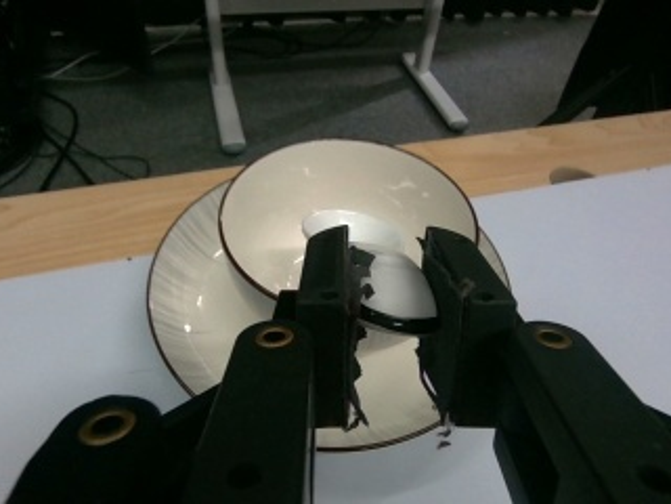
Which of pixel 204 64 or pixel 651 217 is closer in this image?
pixel 651 217

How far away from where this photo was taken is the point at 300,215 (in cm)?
24.0

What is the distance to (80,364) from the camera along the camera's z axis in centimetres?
22.3

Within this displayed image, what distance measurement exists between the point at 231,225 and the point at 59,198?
199mm

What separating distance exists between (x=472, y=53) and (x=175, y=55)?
3.921 ft

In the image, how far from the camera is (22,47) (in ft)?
4.506

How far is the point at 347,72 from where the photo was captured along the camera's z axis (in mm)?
1722

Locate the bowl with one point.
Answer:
(351,217)

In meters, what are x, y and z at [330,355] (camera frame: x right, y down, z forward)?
(-0.001, 0.018, 0.078)

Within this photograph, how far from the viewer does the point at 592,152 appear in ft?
1.362

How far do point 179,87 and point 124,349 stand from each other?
1540mm

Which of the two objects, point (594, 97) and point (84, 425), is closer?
point (84, 425)

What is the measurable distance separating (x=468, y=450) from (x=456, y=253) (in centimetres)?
14.9

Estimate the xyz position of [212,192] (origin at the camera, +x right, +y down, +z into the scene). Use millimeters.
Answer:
(-71, -34, 264)

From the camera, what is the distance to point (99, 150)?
52.25 inches

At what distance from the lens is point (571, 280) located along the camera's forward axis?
280 millimetres

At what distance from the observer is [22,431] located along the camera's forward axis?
0.656 ft

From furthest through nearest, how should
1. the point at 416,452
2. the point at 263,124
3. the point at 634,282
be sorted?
1. the point at 263,124
2. the point at 634,282
3. the point at 416,452
